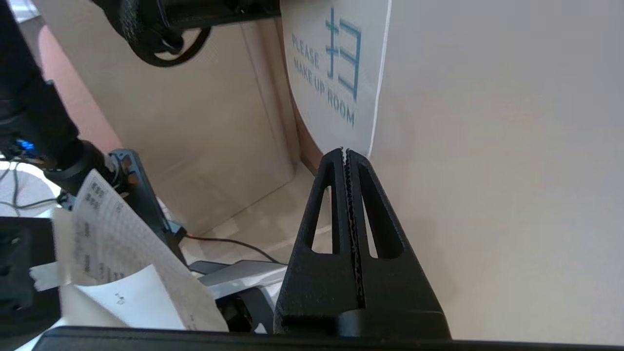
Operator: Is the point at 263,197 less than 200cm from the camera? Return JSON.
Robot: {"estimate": true}
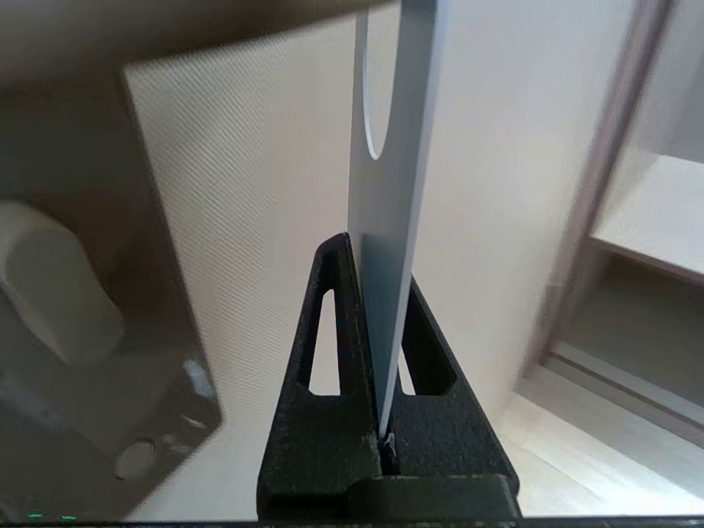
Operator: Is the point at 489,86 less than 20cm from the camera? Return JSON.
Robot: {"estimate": false}
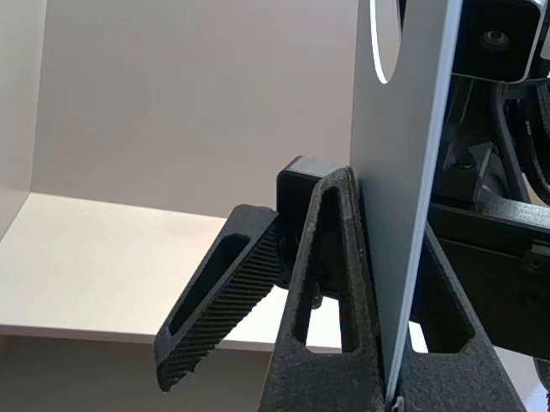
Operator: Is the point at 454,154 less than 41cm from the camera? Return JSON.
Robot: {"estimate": true}
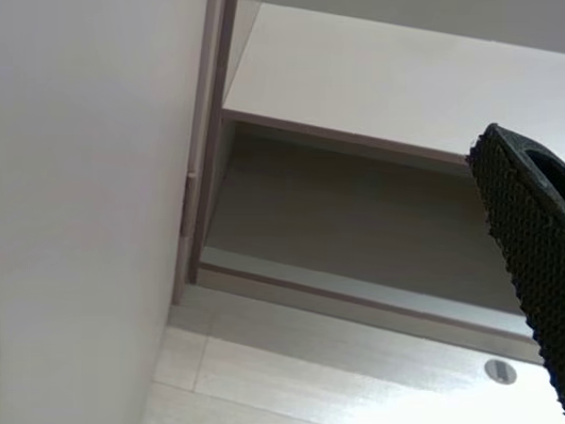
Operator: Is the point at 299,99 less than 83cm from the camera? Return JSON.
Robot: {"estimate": false}
